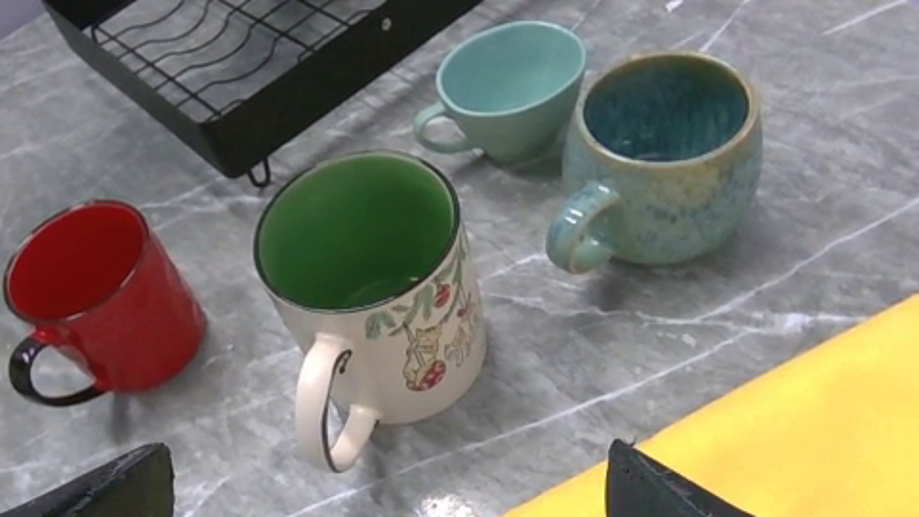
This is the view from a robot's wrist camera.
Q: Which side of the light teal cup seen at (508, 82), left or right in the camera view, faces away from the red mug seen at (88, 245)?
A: Right.
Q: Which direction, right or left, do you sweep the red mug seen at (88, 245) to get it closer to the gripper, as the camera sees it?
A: Right.
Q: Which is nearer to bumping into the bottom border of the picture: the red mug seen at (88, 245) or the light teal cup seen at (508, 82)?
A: The red mug.
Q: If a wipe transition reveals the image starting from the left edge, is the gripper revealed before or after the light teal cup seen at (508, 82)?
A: Before.
